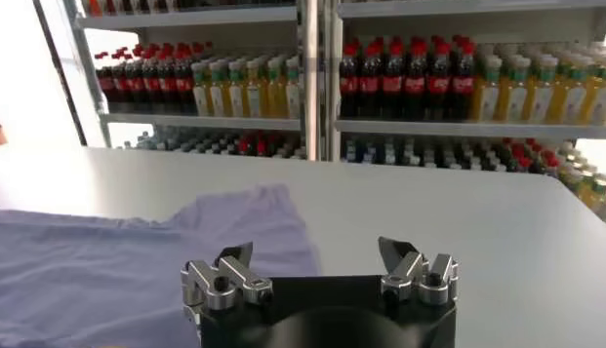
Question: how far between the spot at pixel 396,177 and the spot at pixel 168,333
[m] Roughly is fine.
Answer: 0.40 metres

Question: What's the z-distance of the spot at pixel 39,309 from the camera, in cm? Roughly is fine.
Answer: 32 centimetres

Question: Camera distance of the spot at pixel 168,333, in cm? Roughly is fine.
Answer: 28 centimetres

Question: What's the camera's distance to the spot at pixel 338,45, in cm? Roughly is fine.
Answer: 107 centimetres

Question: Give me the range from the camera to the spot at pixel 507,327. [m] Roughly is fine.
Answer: 0.27 metres

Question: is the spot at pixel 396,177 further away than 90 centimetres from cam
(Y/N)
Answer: N

